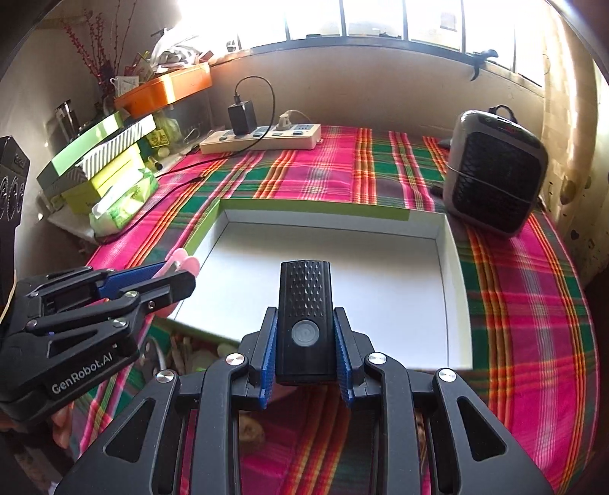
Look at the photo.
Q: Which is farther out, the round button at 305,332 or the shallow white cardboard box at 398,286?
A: Looks like the shallow white cardboard box.
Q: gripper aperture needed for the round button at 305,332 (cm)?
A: About 1.2 centimeters across.
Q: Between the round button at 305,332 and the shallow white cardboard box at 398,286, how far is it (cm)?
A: About 11.9 centimeters apart.
